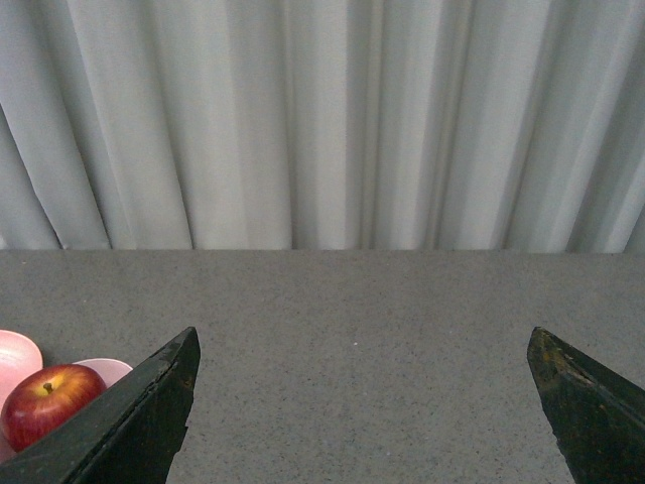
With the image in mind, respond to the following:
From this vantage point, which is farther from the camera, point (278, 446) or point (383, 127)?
point (383, 127)

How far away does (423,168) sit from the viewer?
63.8 cm

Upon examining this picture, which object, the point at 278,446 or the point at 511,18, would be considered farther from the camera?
the point at 511,18

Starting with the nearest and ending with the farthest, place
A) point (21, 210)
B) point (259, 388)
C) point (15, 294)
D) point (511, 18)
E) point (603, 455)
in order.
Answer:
point (603, 455) < point (259, 388) < point (511, 18) < point (15, 294) < point (21, 210)

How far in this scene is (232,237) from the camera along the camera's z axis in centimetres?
70.6

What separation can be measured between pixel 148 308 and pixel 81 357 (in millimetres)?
105

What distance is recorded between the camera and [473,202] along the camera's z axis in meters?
0.681

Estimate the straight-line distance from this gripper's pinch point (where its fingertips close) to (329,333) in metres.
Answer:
0.426

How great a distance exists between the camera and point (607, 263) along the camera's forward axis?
656 mm

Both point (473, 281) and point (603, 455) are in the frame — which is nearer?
point (603, 455)

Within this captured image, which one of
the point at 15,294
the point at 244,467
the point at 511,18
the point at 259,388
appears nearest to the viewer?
the point at 244,467

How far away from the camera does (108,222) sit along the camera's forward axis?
2.284 feet

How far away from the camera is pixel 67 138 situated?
60.2 cm

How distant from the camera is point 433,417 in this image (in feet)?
1.345

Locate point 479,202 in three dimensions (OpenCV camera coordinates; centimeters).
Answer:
(26.4, -7.6, 67.7)

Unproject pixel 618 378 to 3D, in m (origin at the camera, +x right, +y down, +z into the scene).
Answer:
(0.059, 0.026, 0.079)

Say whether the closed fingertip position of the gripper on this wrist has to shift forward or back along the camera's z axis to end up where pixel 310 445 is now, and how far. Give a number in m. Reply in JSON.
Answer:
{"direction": "forward", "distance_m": 0.285}

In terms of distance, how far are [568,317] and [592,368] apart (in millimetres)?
546

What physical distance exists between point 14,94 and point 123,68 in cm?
15.9

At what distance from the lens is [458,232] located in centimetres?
72.4

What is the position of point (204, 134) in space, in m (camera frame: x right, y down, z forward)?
(-0.181, -0.171, 0.611)

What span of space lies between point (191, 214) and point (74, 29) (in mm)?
306

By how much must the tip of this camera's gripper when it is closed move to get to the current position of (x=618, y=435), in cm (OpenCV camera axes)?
(4.6, 1.2, -2.8)

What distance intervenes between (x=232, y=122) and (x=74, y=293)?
350mm

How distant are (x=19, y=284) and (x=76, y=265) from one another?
0.264 ft

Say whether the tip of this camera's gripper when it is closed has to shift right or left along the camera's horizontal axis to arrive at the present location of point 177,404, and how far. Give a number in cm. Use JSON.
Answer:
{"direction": "left", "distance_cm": 3.9}

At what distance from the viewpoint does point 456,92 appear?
0.617 m
